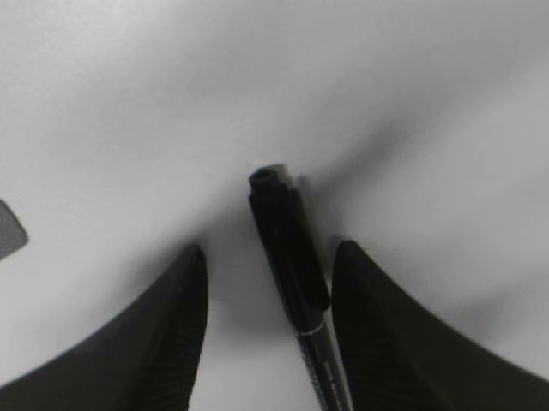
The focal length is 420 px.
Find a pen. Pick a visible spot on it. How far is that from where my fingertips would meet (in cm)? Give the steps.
Where the fingertips would meet: pixel (271, 277), depth ~ 12.1 cm
Pen: pixel (277, 205), depth ~ 10.7 cm
Forward = object depth - fingertip depth = 10.7 - 12.1 = -1.4 cm
Right of the fingertips ~ 0.2 cm
Down from the fingertips ~ -2.1 cm
Total distance = sqrt(forward**2 + right**2 + down**2) = sqrt((-1.4)**2 + 0.2**2 + (-2.1)**2) = 2.5 cm
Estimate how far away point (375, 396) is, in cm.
8.4
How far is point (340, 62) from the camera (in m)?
0.098
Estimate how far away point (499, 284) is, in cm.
12.8
